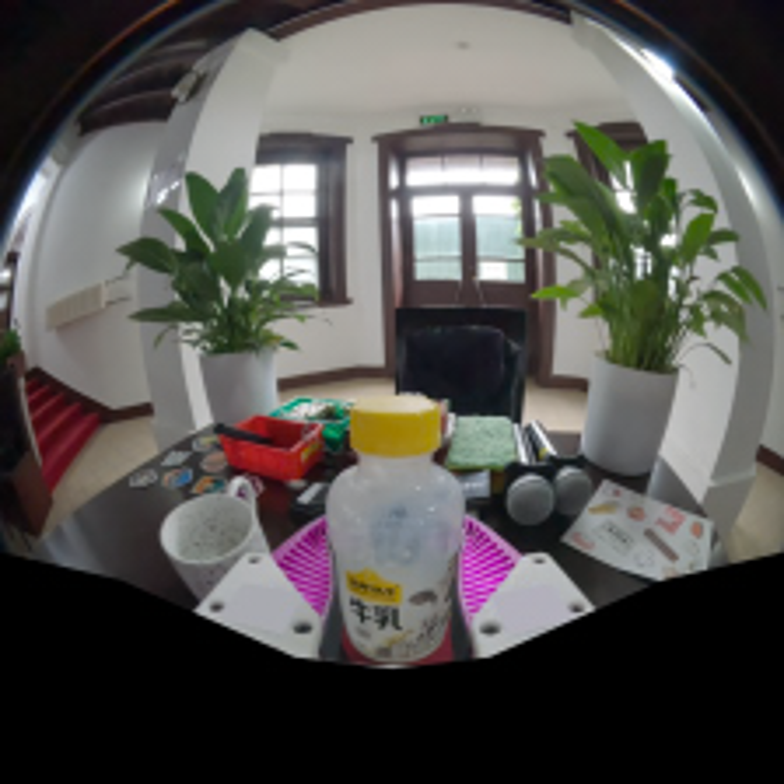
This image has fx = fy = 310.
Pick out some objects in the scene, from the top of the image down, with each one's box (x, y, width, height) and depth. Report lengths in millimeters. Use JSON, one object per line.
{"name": "potted green plant", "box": [119, 168, 199, 256], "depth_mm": 436}
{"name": "black office chair", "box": [396, 308, 129, 116], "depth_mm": 825}
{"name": "green plastic basket", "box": [270, 396, 80, 56], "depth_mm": 451}
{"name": "red plastic basket", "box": [220, 416, 102, 67], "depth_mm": 379}
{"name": "green sponge", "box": [444, 416, 74, 53], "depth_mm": 399}
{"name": "black and silver microphone", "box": [504, 430, 52, 95], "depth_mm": 267}
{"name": "small round sticker", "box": [192, 434, 28, 18], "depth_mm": 497}
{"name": "small round sticker", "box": [200, 452, 28, 20], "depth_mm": 430}
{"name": "small round sticker", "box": [130, 469, 28, 21], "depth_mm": 361}
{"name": "white speckled mug", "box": [161, 476, 109, 122], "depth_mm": 225}

